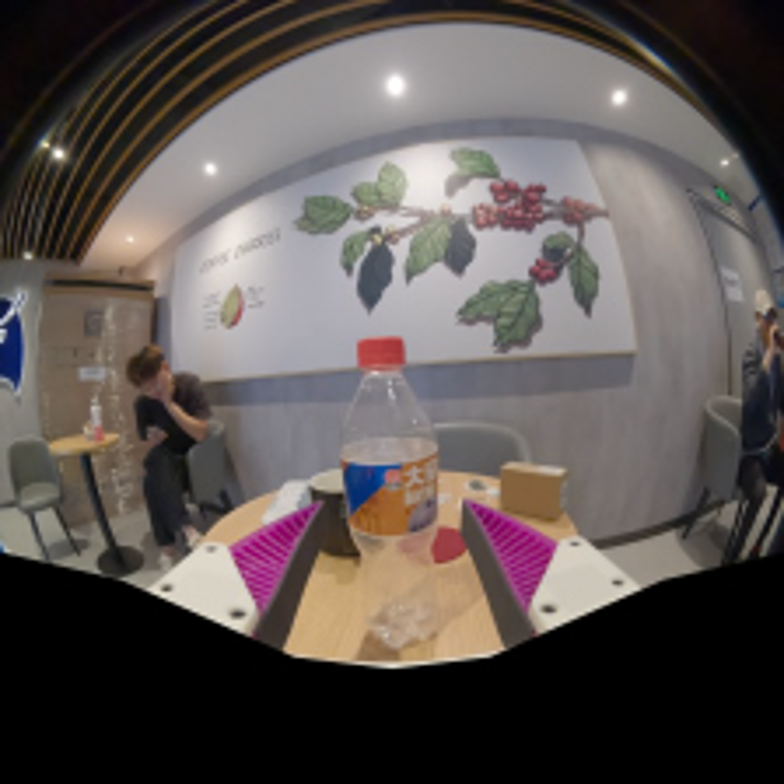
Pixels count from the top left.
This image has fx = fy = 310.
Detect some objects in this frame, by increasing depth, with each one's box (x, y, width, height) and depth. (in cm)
1. plastic bottle: [340, 336, 98, 312], 17.1 cm
2. round wooden table: [203, 472, 375, 193], 22.7 cm
3. black cup: [308, 469, 52, 87], 35.3 cm
4. red round coaster: [430, 525, 36, 39], 35.9 cm
5. brown cardboard box: [500, 462, 67, 60], 40.9 cm
6. white tissue: [262, 480, 50, 45], 54.9 cm
7. gray chair: [434, 420, 98, 56], 118.2 cm
8. coffee cherry wall poster: [294, 147, 315, 207], 134.9 cm
9. gray chair: [186, 420, 48, 98], 146.2 cm

